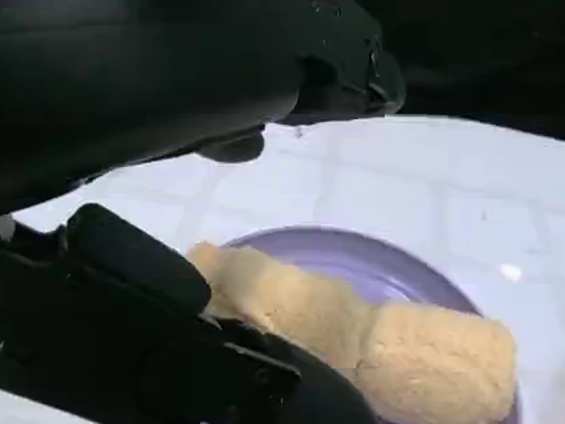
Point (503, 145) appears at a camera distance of 0.50 meters.
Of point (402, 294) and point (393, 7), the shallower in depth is point (402, 294).
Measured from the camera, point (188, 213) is 0.38 meters away.
